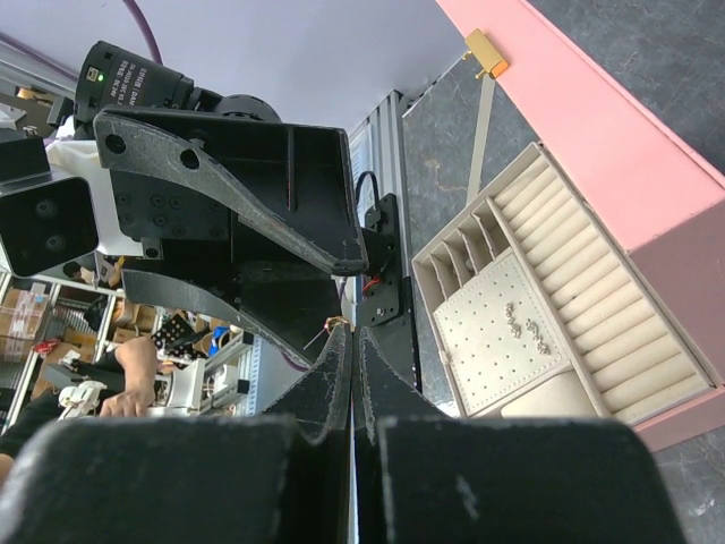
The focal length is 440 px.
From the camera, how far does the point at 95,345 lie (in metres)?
3.427

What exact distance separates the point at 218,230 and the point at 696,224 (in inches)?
7.27

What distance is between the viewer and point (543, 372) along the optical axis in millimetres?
315

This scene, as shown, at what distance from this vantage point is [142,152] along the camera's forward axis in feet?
0.570

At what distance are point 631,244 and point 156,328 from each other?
368.1 centimetres

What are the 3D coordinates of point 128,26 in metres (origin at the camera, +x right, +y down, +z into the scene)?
(-0.346, -0.368, 0.654)

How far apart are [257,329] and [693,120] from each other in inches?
14.76

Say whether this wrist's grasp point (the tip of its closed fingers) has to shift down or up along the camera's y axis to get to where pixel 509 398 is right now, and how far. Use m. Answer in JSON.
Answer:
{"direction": "down", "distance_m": 0.073}

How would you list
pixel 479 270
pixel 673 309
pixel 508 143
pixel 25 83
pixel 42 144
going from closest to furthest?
1. pixel 673 309
2. pixel 42 144
3. pixel 479 270
4. pixel 508 143
5. pixel 25 83

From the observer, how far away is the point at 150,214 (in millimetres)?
205

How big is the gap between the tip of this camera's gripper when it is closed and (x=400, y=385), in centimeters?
5.7

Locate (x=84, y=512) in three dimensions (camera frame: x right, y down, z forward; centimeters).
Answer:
(-1.9, 1.7, 3.1)

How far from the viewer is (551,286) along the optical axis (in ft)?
1.096

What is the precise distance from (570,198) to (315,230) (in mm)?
260

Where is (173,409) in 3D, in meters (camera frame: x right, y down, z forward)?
(-0.451, 0.330, 1.064)

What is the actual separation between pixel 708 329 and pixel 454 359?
0.231 metres

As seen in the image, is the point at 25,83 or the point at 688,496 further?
the point at 25,83

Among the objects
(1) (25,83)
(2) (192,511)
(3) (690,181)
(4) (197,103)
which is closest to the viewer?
(2) (192,511)

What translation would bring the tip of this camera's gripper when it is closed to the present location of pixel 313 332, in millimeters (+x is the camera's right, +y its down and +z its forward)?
(-18, 4, 35)

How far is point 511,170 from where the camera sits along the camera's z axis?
382 mm

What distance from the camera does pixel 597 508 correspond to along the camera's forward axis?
31mm

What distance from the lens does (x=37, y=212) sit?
19.3cm

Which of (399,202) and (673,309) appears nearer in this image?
(673,309)

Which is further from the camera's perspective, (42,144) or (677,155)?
(42,144)

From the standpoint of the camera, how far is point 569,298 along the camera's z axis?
0.321 meters

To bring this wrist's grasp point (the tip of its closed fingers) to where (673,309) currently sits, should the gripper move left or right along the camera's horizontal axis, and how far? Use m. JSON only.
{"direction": "right", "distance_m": 0.106}

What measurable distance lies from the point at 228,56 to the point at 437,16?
1.075 feet
